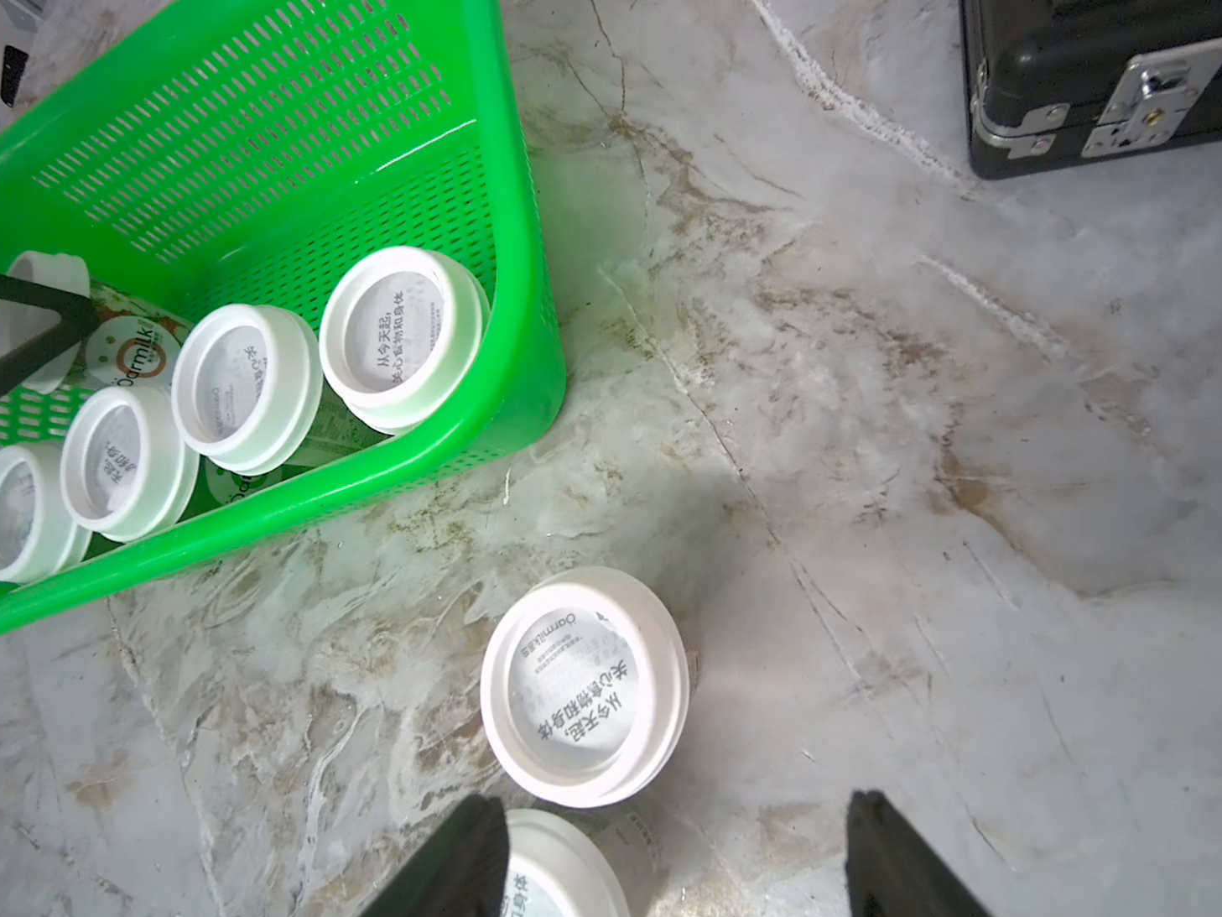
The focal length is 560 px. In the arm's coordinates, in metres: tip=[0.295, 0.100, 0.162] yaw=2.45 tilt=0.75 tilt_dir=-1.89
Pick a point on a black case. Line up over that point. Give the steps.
Black case: at (1065, 54)
Going straight down, the gripper lands at: (793, 716)
Gap right in the picture ≈ 0.105 m
Gap up in the picture ≈ 0.204 m
Picture right, in the arm's axes = (cos(yaw), sin(yaw)) = (cos(2.45), sin(2.45)) = (-0.770, 0.638)
Picture up, in the arm's axes = (-sin(yaw), cos(yaw)) = (-0.638, -0.770)
Move = gap right * picture right + gap up * picture up = 0.105 * (-0.770, 0.638) + 0.204 * (-0.638, -0.770) = (-0.211, -0.090) m
Target = tip + move = (0.295, 0.100) + (-0.211, -0.090) = (0.084, 0.010) m
Length of the move = sqrt((-0.211)^2 + (-0.090)^2) = 0.229 m
Lined up to begin with (within 0.02 m)? 0.229 >= 0.02, so no
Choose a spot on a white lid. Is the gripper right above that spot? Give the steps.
White lid: at (25, 536)
Going straight down, the gripper lands at: (793, 716)
Gap right in the picture ≈ -0.380 m
Gap up in the picture ≈ 0.073 m
Picture right, in the arm's axes = (cos(yaw), sin(yaw)) = (cos(2.45), sin(2.45)) = (-0.770, 0.638)
Picture up, in the arm's axes = (-sin(yaw), cos(yaw)) = (-0.638, -0.770)
Move = gap right * picture right + gap up * picture up = -0.380 * (-0.770, 0.638) + 0.073 * (-0.638, -0.770) = (0.246, -0.299) m
Target = tip + move = (0.295, 0.100) + (0.246, -0.299) = (0.541, -0.199) m
Length of the move = sqrt(0.246^2 + (-0.299)^2) = 0.387 m
Lined up (within 0.02 m)? 0.387 >= 0.02, so no
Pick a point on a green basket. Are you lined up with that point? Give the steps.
Green basket: at (277, 138)
Going straight down, the gripper lands at: (793, 716)
Gap right in the picture ≈ -0.279 m
Gap up in the picture ≈ 0.291 m
Picture right, in the arm's axes = (cos(yaw), sin(yaw)) = (cos(2.45), sin(2.45)) = (-0.770, 0.638)
Picture up, in the arm's axes = (-sin(yaw), cos(yaw)) = (-0.638, -0.770)
Move = gap right * picture right + gap up * picture up = -0.279 * (-0.770, 0.638) + 0.291 * (-0.638, -0.770) = (0.029, -0.402) m
Target = tip + move = (0.295, 0.100) + (0.029, -0.402) = (0.324, -0.302) m
Length of the move = sqrt(0.029^2 + (-0.402)^2) = 0.403 m
Lined up (within 0.02 m)? 0.403 >= 0.02, so no
